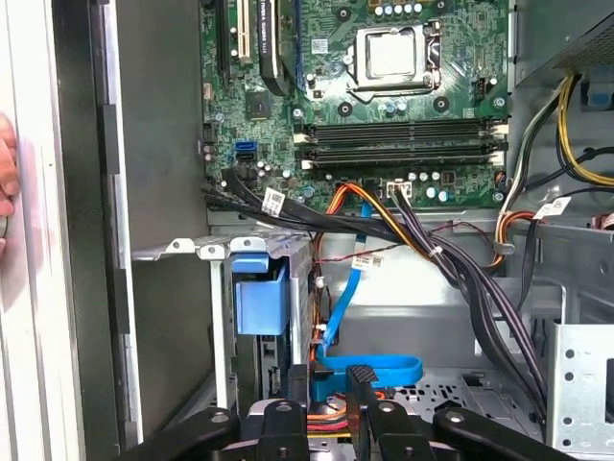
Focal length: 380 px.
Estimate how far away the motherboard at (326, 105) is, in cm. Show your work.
Real size: about 24.3 cm
Endpoints: (203, 105), (507, 105)
Apparent size = 507 - 203 = 304 px
Depth = focal length * real size / apparent size = 380 * 24.3 / 304 = 30.4 cm
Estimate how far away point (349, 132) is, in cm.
30.1
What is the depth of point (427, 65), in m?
0.29
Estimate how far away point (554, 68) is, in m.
0.26
